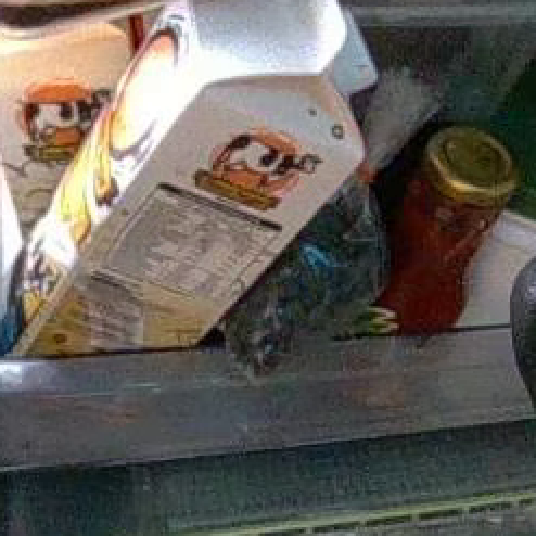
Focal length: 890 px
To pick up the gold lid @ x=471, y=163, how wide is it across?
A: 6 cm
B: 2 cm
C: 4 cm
C
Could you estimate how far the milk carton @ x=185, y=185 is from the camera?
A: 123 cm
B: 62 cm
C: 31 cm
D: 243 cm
C
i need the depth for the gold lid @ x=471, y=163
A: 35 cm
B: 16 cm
A
